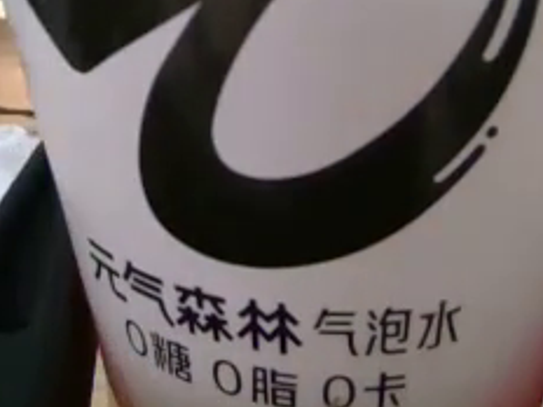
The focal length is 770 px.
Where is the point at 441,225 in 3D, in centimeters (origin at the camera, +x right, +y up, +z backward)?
(1.5, -0.2, -6.7)

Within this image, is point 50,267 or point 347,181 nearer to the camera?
point 347,181

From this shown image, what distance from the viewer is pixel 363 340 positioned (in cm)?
7.3

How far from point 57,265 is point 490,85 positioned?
0.177ft

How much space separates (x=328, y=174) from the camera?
0.207 feet

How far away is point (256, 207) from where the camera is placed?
66mm

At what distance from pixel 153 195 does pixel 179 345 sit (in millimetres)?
18

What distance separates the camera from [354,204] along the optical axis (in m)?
0.07

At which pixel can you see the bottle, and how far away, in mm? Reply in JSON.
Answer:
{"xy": [314, 61], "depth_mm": 58}

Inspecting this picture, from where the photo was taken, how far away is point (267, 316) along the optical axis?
2.86 inches

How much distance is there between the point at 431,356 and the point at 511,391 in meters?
0.01

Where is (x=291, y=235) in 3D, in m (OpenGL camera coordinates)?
(0.002, -0.003, -0.067)

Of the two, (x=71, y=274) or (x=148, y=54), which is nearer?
(x=148, y=54)

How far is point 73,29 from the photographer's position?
0.06 m

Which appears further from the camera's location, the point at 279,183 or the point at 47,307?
the point at 47,307

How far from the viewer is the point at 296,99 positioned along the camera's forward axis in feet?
0.20

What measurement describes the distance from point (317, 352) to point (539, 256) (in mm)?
23

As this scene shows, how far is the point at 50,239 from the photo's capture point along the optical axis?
3.70 inches
